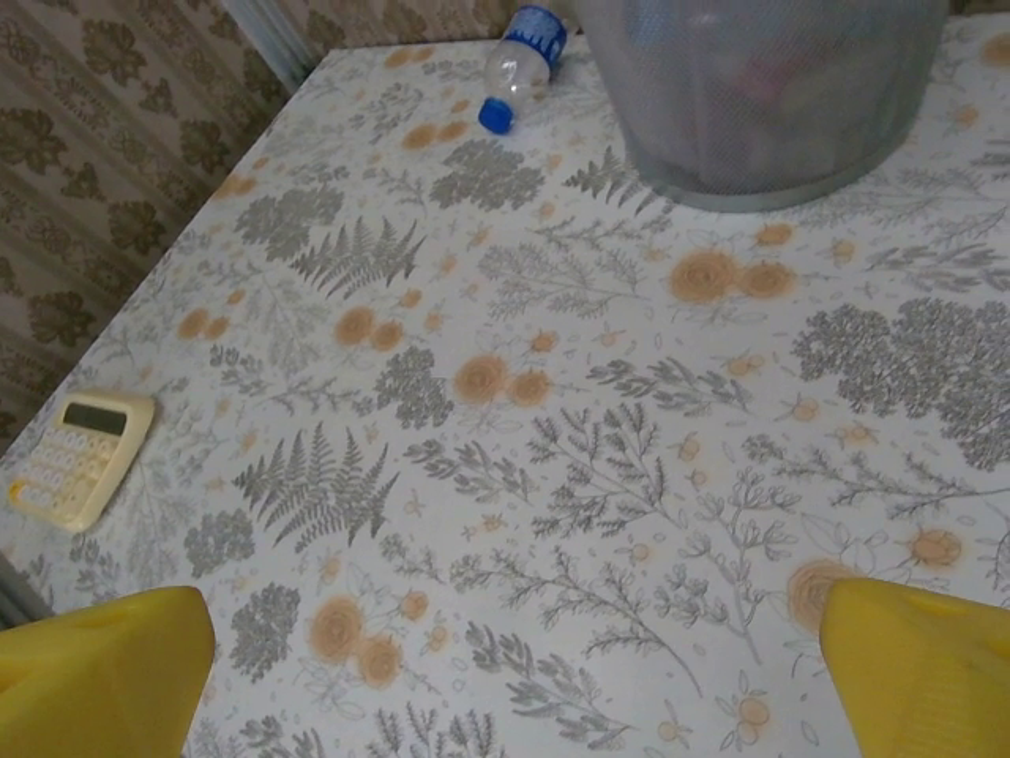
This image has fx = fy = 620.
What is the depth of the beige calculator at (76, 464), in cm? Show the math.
Actual size: about 12.4 cm
Opposite edges: (44, 519), (119, 393)
Size in pixels = sqrt((119 - 44)^2 + (519 - 393)^2) = 147 px
Depth = focal length * actual size / size in pixels = 620 * 12.4 / 147 = 52.3 cm
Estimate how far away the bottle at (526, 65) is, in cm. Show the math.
Actual size: about 5.7 cm
Opposite edges: (492, 52), (549, 75)
Size in pixels = sqrt((549 - 492)^2 + (75 - 52)^2) = 61 px
Depth = focal length * actual size / size in pixels = 620 * 5.7 / 61 = 57.9 cm
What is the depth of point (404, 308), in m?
0.52
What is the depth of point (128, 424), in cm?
55.4
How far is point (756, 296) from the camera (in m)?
0.40
